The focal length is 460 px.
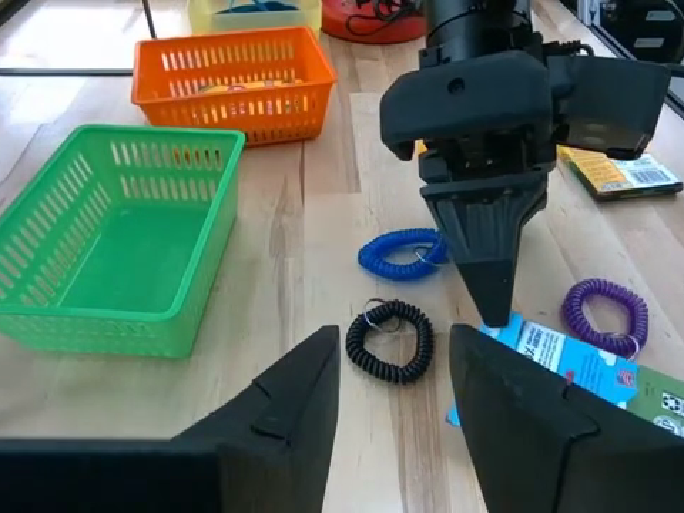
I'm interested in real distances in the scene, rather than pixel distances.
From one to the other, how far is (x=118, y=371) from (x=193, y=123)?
19.1 centimetres

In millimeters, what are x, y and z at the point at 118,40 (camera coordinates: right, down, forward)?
(-258, -250, 539)

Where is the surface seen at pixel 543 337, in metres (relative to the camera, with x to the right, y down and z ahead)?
(0.104, 0.041, 0.233)

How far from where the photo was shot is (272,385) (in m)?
0.07

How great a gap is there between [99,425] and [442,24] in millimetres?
273

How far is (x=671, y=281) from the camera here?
29.4 centimetres

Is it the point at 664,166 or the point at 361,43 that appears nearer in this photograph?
the point at 664,166

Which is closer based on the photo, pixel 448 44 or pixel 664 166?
pixel 448 44

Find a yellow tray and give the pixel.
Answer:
(252, 12)

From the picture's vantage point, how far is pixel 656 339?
0.26 metres

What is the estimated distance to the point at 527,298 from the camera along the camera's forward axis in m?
0.28

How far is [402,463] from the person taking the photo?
21.7 cm

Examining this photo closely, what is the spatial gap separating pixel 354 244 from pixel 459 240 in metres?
0.09

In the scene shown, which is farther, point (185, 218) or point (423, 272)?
point (185, 218)

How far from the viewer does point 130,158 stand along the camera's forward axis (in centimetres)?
31.8

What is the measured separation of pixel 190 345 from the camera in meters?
0.25

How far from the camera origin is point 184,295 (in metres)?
0.21

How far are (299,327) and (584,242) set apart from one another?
0.21 meters
